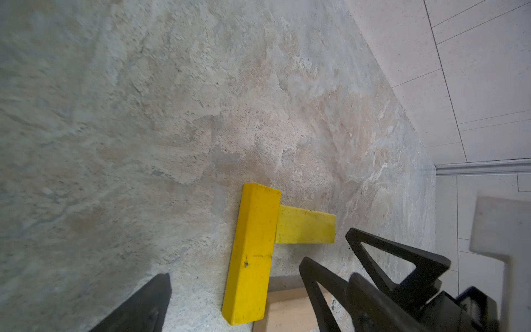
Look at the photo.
The forward offset of the long yellow bar at [249, 267] from the gripper's fingertips along the tool axis is 2.5 centimetres.
The left/right displacement of the long yellow bar at [249, 267] relative to the tool tip is 0.6 centimetres to the left.
